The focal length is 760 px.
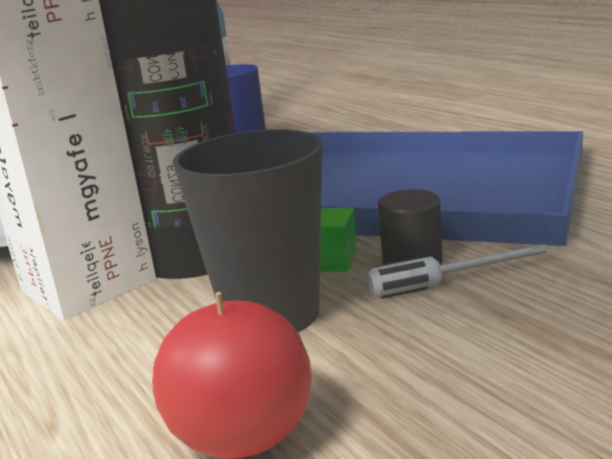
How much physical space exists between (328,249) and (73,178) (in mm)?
172

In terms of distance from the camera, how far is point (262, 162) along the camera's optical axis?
1.553 ft

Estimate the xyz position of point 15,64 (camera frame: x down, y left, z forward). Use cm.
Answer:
(-9.6, 16.8, 43.9)

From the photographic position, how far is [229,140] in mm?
468

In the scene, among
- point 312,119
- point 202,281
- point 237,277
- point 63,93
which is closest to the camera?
point 237,277

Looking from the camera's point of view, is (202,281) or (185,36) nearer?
(185,36)

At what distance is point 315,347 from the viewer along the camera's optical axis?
432mm

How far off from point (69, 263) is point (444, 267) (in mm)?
240

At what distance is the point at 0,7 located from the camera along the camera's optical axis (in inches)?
16.78

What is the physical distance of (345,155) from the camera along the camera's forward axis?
2.459 ft

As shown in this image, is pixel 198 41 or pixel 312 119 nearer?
pixel 198 41

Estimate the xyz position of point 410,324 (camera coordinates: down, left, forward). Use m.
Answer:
(0.055, -0.061, 0.444)

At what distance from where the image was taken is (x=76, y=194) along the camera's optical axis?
1.583 feet

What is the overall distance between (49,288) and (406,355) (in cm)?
23.8

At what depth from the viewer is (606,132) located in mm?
735

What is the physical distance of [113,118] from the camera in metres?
0.488

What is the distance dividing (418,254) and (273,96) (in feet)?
1.937
